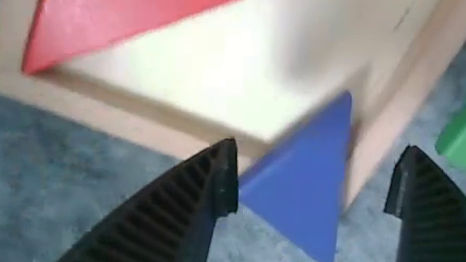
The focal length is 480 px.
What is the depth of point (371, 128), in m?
0.15
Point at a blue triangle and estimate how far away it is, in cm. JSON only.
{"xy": [301, 179], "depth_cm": 15.0}
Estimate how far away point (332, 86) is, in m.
0.15
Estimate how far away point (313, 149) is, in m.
0.15
